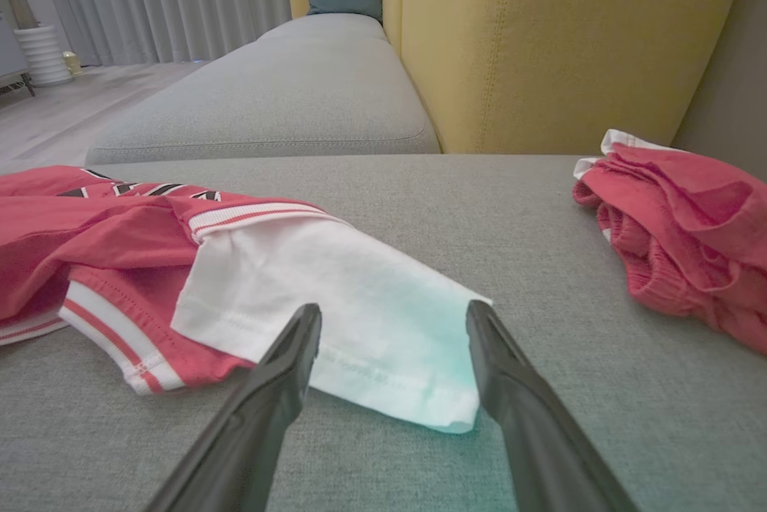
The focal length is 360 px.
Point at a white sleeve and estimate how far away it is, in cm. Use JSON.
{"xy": [275, 265], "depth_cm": 16.1}
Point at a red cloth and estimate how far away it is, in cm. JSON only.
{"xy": [741, 260], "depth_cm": 14.8}
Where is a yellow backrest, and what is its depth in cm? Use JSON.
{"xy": [542, 67], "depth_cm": 42.8}
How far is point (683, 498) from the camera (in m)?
0.12
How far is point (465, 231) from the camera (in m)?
0.24
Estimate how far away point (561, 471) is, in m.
0.06
